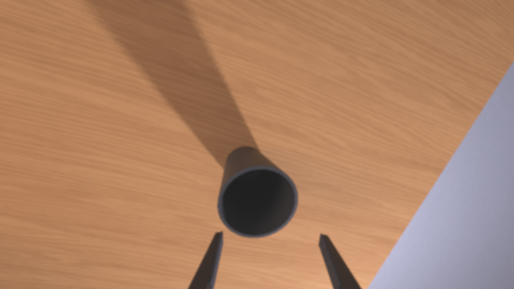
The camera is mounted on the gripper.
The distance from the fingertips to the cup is 12.3 centimetres.
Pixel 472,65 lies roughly 34.9 centimetres from the fingertips.
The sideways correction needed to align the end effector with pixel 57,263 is 27.1 centimetres left.
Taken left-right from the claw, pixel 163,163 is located 12.2 centimetres left.
